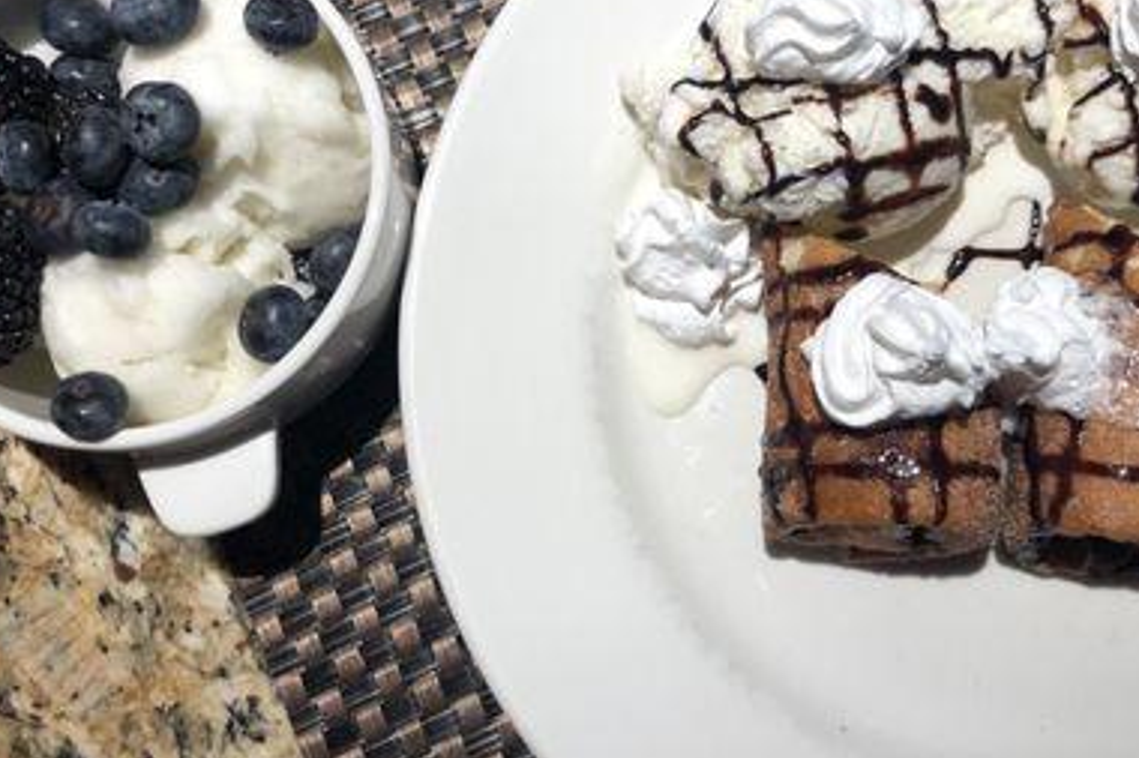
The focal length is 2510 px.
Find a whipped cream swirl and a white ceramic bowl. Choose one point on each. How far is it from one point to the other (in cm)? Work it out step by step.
Whipped cream swirl: at (834, 31), depth ~ 53.5 cm
White ceramic bowl: at (223, 432), depth ~ 53.1 cm
Gap in the image plane ~ 15.5 cm
Depth gap = 53.5 - 53.1 = 0.4 cm
Total distance = sqrt(gap in the image plane**2 + depth gap**2) = sqrt(15.5**2 + 0.4**2) = 15.5 cm
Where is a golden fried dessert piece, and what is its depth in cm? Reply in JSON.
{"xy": [1137, 459], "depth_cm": 54.8}
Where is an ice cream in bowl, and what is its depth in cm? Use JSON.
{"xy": [139, 202], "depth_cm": 51.4}
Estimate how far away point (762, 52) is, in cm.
54.5
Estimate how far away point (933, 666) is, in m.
0.562
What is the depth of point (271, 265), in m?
0.544
